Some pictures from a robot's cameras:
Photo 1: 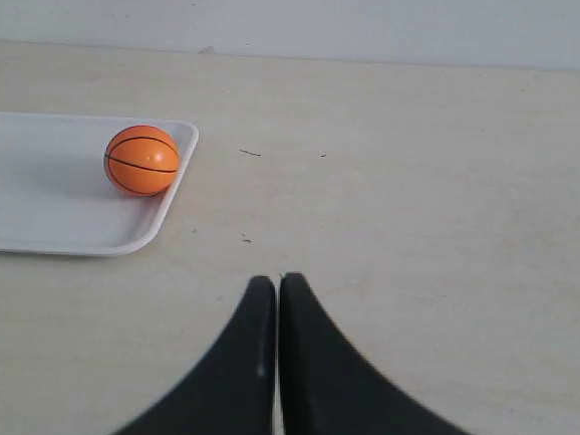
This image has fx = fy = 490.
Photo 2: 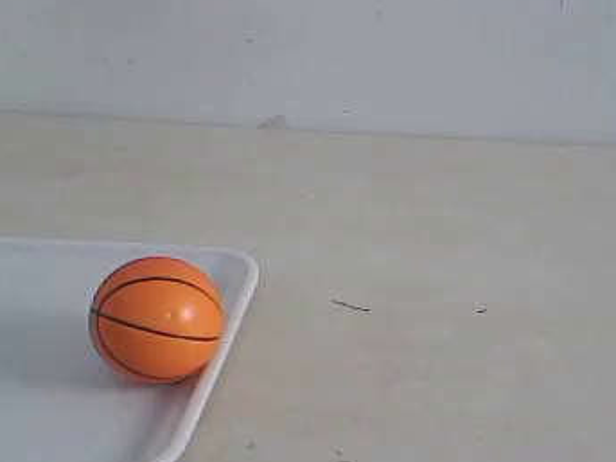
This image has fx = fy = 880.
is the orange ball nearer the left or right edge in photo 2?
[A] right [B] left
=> [B]
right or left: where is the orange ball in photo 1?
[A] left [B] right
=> [A]
